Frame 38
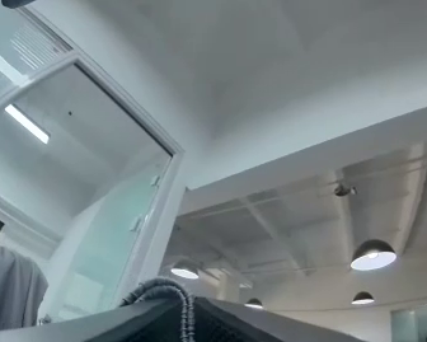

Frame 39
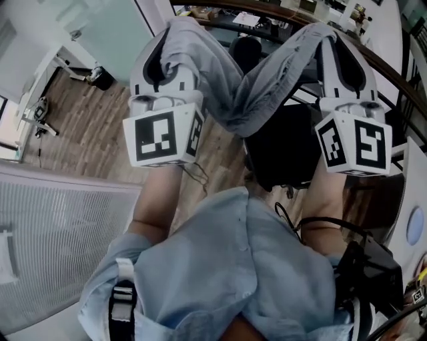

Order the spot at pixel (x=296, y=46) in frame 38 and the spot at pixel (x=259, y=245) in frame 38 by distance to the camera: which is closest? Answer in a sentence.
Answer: The spot at pixel (x=296, y=46) in frame 38 and the spot at pixel (x=259, y=245) in frame 38 differ in depth, and the closer of them is the spot at pixel (x=296, y=46) in frame 38.
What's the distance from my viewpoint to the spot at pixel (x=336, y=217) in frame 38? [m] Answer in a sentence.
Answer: The depth at the spot at pixel (x=336, y=217) in frame 38 is 3.18 m.
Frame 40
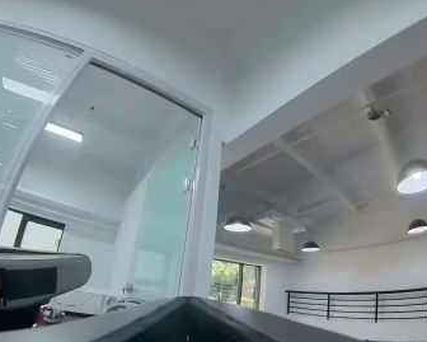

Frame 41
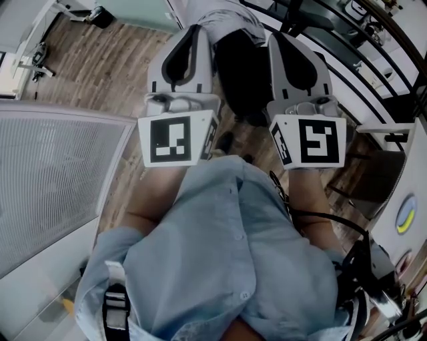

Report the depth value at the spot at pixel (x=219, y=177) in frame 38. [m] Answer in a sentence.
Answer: The range from the camera to the spot at pixel (x=219, y=177) in frame 38 is 1.16 m.
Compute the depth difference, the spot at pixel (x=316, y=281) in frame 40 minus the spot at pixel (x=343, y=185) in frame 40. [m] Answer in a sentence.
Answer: From the camera, the spot at pixel (x=316, y=281) in frame 40 is more distant than the spot at pixel (x=343, y=185) in frame 40 by 0.70 m.
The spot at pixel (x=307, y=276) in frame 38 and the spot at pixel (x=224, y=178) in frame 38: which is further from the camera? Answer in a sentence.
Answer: Between the spot at pixel (x=307, y=276) in frame 38 and the spot at pixel (x=224, y=178) in frame 38, the greater distance from the camera belongs to the spot at pixel (x=307, y=276) in frame 38.
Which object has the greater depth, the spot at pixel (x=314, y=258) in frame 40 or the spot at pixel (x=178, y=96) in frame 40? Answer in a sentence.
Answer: Comparing the spot at pixel (x=178, y=96) in frame 40 and the spot at pixel (x=314, y=258) in frame 40, the more distant object is the spot at pixel (x=314, y=258) in frame 40.
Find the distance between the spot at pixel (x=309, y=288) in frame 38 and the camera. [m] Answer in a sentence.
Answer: Seen from the camera, the spot at pixel (x=309, y=288) in frame 38 lies at a depth of 4.36 m.
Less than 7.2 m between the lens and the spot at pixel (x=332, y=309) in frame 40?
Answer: yes
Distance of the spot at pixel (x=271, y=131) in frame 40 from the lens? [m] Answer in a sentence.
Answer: The spot at pixel (x=271, y=131) in frame 40 appears at a camera distance of 1.24 m.
